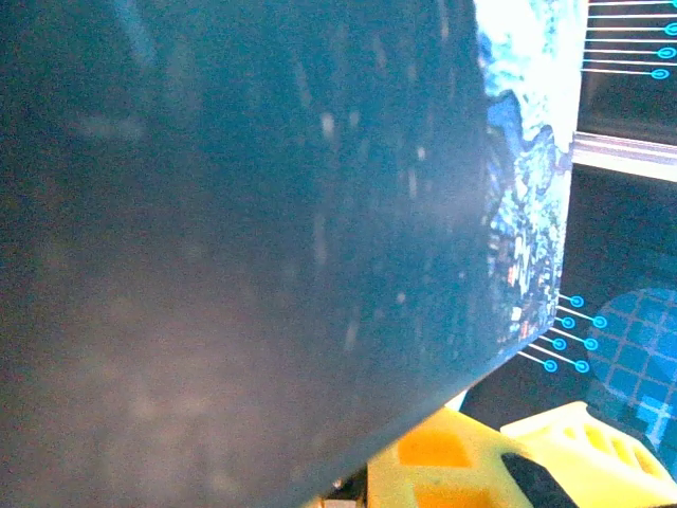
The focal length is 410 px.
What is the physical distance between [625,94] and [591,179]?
15.8 centimetres

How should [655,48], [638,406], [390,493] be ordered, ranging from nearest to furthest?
[390,493] < [655,48] < [638,406]

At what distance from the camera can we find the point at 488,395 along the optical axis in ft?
2.185

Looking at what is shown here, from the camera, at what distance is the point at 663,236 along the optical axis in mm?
625

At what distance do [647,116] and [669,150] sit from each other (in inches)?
3.04

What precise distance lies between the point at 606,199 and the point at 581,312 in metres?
0.196

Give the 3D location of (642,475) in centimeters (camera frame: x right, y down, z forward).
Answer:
(10.4, 7.6, 14.0)

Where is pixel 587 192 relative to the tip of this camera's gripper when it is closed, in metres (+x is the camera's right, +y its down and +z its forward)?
(0.422, -0.138, 0.601)

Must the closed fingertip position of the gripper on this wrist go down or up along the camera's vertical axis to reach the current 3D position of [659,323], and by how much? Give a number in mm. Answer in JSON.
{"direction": "down", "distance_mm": 68}

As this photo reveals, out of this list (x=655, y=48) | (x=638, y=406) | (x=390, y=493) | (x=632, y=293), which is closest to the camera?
(x=390, y=493)

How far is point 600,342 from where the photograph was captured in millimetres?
621

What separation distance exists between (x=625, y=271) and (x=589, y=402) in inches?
8.25

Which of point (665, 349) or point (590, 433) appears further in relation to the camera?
point (665, 349)

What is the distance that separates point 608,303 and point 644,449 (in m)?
0.564

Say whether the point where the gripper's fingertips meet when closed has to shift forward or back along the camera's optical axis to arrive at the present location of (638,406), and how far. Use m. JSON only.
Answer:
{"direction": "forward", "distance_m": 0.483}

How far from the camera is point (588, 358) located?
0.622 meters

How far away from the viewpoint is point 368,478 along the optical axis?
0.183ft

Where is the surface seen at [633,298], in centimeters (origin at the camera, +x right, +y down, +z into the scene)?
(44.8, 6.9, 61.9)

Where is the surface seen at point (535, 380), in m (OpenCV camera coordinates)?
(0.311, 0.200, 0.643)

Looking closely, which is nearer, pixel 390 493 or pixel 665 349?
pixel 390 493

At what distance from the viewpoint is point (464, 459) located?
60 millimetres

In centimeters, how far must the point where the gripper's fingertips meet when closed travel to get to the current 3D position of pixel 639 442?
13.8

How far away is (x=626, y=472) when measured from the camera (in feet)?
0.448

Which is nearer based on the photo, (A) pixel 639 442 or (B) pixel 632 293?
(A) pixel 639 442

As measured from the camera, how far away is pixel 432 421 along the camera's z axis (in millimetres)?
70

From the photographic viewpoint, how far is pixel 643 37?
1.589 feet

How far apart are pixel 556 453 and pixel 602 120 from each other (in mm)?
680
